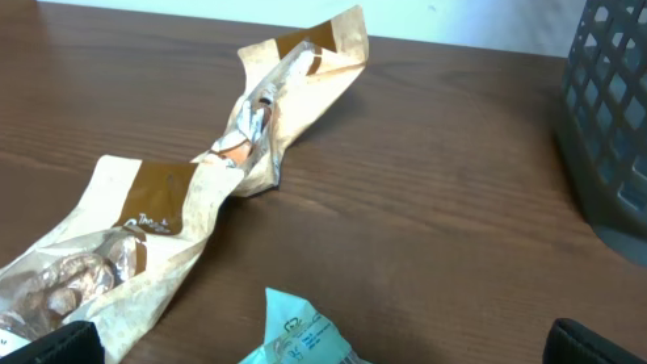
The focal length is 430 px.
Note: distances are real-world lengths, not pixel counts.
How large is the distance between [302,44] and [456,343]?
259mm

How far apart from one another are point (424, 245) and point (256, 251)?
12.1 centimetres

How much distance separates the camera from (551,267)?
302 millimetres

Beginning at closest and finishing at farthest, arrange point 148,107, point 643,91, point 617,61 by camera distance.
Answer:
point 643,91, point 617,61, point 148,107

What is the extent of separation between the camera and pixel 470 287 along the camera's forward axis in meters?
0.28

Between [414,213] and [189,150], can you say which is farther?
[189,150]

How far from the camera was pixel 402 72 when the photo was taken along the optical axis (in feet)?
1.69

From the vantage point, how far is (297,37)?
394 mm

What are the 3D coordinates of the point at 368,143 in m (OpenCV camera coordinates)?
(0.041, -0.035, 0.401)

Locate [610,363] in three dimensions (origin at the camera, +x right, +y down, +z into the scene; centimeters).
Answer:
(4.7, 3.0, 7.1)

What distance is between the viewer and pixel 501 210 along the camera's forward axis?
1.125ft

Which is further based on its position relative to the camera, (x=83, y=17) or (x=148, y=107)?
(x=83, y=17)

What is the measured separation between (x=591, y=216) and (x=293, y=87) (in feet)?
0.83

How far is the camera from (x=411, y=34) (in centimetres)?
59.5

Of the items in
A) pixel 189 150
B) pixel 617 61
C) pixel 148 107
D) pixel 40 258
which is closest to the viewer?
pixel 40 258

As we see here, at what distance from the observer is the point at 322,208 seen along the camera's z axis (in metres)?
0.33

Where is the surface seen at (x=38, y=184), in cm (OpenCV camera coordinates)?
(-23.1, 0.2, 33.2)

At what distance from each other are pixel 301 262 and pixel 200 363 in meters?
0.09

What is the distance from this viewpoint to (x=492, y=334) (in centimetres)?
25.9

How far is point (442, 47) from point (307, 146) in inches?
11.49

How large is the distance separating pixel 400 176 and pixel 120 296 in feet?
0.78

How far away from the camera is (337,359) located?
0.20 m

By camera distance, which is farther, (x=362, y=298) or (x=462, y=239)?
(x=462, y=239)
